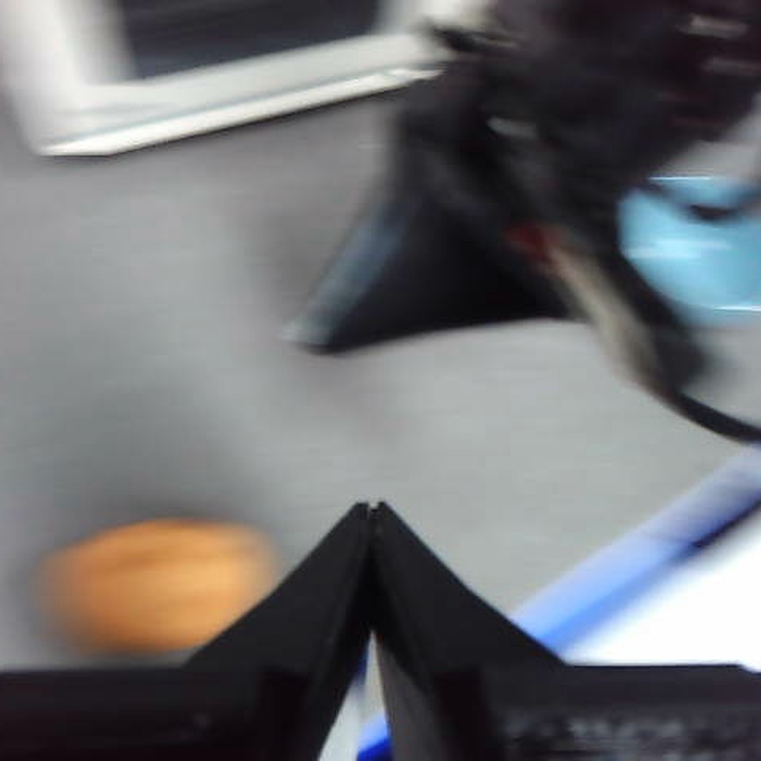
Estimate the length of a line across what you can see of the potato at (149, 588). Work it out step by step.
Real span ≈ 12.0 cm
Edge pixels: (43, 610), (275, 563)
Span in pixels = sqrt((275 - 43)^2 + (610 - 563)^2) = 237 px
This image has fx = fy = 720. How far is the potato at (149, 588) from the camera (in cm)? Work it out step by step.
Distance from the camera = focal length * real span / span in pixels = 720 * 12.0 / 237 = 36.5 cm
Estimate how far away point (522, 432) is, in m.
0.46
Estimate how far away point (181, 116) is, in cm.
50.7
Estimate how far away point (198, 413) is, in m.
0.44
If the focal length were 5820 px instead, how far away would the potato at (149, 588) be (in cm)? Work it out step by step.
Distance from the camera = focal length * real span / span in pixels = 5820 * 12.0 / 237 = 294.7 cm
